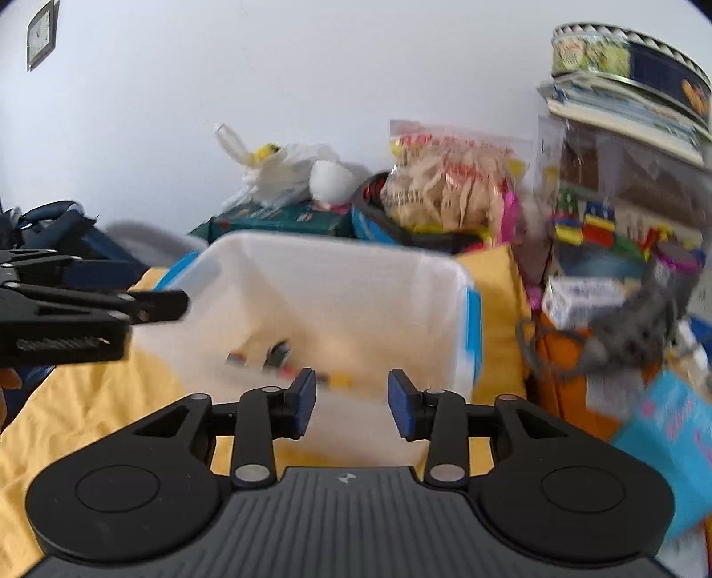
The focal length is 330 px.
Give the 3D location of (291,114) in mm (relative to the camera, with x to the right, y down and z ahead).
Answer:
(-127, -387, 608)

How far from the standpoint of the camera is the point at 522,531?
0.036m

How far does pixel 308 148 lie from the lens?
555 millimetres

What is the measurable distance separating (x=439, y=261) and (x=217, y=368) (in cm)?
20.8

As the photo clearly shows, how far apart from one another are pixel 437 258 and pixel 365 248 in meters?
0.069

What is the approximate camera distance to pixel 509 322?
35.7 cm

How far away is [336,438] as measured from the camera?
0.241m

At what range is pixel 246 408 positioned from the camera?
0.084 metres

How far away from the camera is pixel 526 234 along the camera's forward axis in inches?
19.24

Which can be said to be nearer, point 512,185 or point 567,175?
point 567,175

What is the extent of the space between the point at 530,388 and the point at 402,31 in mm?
620

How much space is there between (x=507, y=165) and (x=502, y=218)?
13.6cm

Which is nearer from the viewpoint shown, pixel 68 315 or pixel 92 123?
pixel 68 315

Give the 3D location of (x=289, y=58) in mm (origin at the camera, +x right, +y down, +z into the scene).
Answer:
(-129, -490, 538)

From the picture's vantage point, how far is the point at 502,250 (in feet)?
1.250

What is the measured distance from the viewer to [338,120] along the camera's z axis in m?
0.593

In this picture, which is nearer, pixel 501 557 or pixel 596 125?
pixel 501 557

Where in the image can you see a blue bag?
(58, 227)
